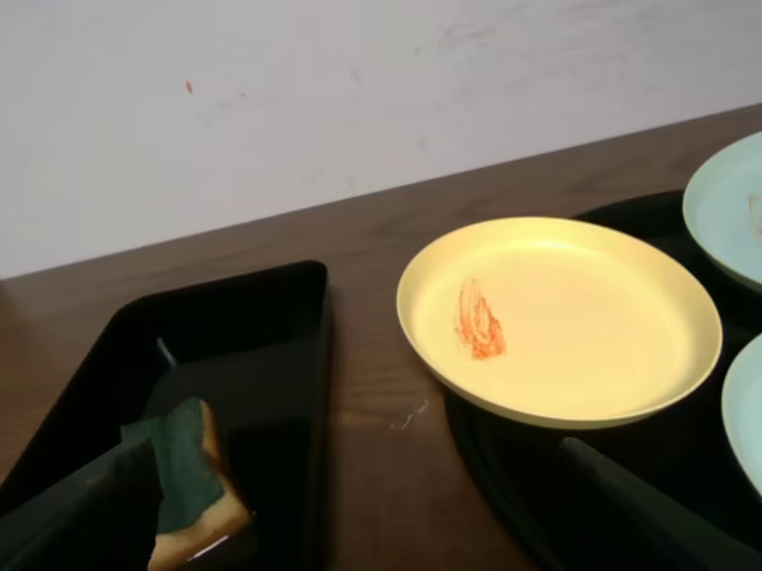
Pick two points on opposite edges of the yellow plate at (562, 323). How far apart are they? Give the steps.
Real size ≈ 18.1 cm
Edges: (401, 323), (719, 323)
Size in pixels = 719 - 401 = 318 px
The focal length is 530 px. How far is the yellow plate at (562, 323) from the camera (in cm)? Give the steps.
Distance = focal length × real size / size in pixels = 530 × 18.1 / 318 = 30.2 cm
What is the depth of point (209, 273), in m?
0.558
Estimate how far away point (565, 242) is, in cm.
38.3
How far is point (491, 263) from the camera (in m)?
0.385
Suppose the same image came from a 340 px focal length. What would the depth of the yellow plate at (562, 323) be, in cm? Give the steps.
Distance = focal length × real size / size in pixels = 340 × 18.1 / 318 = 19.4 cm
